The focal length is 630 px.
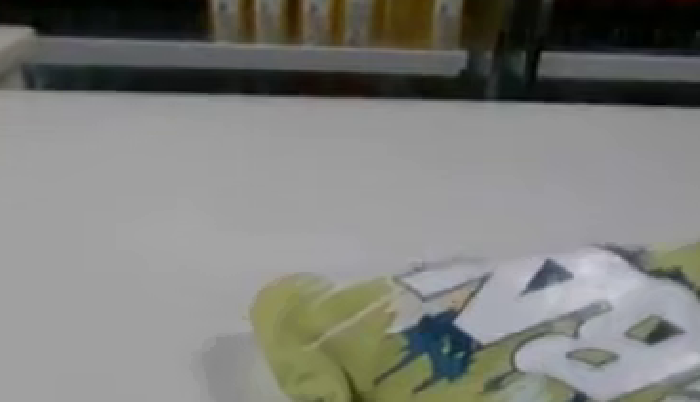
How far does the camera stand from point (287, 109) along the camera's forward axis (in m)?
0.550

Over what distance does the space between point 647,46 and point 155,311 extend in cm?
109.8

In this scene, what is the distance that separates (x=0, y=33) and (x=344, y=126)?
512 mm

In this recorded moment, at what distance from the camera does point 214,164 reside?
0.442 meters

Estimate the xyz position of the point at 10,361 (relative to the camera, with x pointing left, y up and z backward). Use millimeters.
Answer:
(144, -67, -249)

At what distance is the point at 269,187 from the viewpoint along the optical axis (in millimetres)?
417

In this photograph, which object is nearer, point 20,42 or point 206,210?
point 206,210

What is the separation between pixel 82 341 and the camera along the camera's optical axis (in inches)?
10.40

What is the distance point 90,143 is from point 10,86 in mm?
388

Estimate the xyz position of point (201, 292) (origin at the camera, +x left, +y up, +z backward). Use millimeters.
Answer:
(75, -46, -305)

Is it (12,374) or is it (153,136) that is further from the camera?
(153,136)

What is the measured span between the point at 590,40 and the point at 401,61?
13.18 inches

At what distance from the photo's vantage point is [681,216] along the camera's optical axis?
1.384 feet

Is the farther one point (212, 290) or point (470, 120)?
point (470, 120)

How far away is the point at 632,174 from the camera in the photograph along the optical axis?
47.8 centimetres

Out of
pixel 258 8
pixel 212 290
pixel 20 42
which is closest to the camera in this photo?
pixel 212 290

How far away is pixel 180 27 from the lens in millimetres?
1037

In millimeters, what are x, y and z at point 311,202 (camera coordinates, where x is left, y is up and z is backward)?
(25, -2, -401)

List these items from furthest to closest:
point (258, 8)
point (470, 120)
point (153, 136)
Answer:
point (258, 8) → point (470, 120) → point (153, 136)

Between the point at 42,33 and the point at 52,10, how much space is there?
39 millimetres

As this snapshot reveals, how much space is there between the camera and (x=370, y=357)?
25.6 centimetres

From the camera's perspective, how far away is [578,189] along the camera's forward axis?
44.8cm

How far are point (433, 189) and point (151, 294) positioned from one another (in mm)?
209
